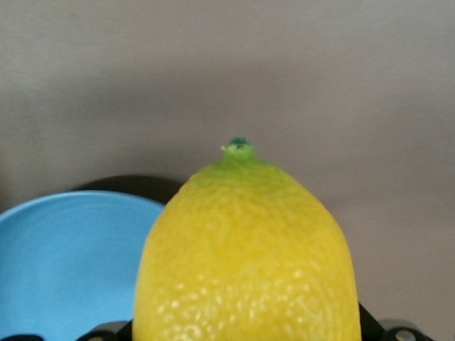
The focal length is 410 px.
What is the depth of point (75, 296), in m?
0.265
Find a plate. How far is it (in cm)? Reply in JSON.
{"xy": [48, 270], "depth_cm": 26.0}
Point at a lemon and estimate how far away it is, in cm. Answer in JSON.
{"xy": [247, 304], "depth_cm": 9.2}
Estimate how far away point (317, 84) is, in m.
0.245
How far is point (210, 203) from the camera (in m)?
0.105
